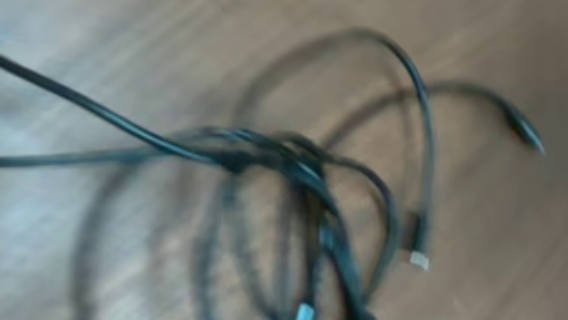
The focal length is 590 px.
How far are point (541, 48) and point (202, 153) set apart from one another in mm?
267

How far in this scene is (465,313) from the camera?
14.82 inches

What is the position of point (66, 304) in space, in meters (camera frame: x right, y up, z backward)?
(-0.099, -0.065, -0.256)

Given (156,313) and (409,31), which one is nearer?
(156,313)

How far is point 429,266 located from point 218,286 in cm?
13.9

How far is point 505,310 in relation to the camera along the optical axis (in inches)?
15.50

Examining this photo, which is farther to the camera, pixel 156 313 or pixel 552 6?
pixel 552 6

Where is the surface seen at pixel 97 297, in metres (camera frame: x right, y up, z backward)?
(-0.087, -0.063, -0.263)

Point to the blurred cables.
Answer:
(313, 197)

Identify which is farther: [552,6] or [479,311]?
[552,6]

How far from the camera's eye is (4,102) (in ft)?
0.819

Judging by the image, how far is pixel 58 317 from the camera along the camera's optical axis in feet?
0.833

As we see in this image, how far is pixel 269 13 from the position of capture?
0.322 m

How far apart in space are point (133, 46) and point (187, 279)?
11.7 cm

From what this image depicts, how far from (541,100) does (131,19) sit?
29.0 centimetres

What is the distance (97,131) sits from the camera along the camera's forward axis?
0.883 ft

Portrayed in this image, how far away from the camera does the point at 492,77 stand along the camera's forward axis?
40.3cm

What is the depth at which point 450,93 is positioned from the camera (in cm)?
38.4
